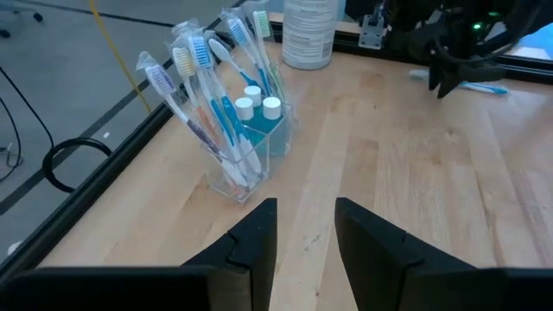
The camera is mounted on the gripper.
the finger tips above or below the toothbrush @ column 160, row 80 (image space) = below
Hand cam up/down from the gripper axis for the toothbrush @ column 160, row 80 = up
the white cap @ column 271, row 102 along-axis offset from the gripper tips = 26.1 cm
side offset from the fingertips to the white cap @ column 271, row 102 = left by 2.0 cm
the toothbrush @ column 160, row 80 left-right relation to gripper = left
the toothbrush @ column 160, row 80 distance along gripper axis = 18.0 cm
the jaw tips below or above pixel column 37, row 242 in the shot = above
